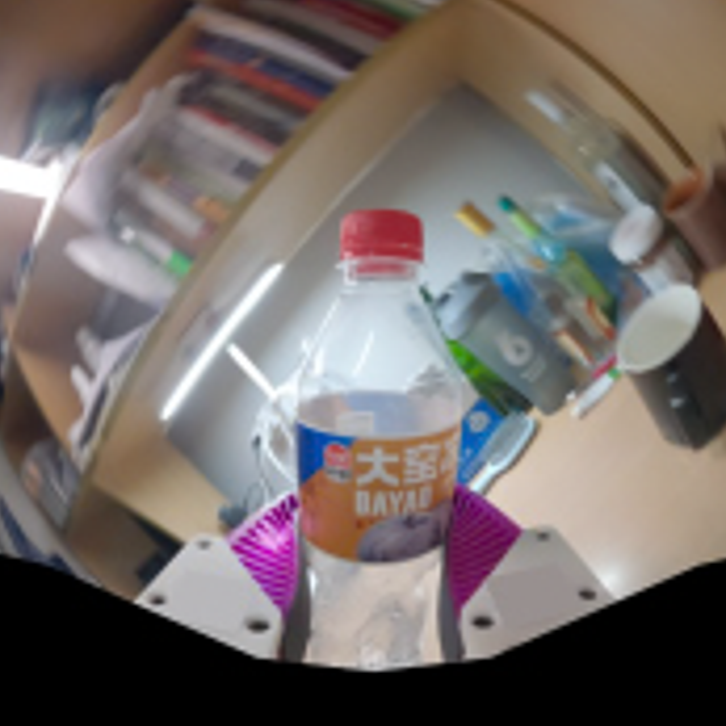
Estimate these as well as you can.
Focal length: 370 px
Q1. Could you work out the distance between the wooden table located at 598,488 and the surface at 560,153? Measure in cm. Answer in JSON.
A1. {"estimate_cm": 58.3}

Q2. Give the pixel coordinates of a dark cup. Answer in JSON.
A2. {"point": [677, 342]}

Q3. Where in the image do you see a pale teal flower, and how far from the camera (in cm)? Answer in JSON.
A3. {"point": null, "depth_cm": null}

